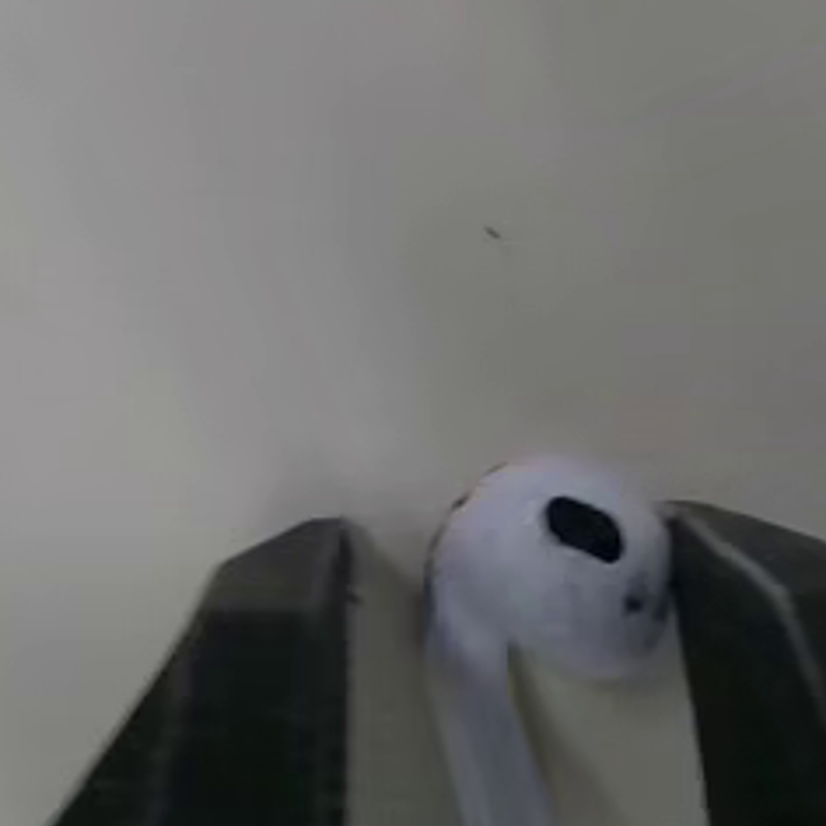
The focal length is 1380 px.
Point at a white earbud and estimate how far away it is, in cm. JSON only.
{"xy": [547, 565], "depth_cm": 9.6}
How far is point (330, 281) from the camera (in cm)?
10.3
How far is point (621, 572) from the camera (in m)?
0.095
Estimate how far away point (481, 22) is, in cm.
10.2
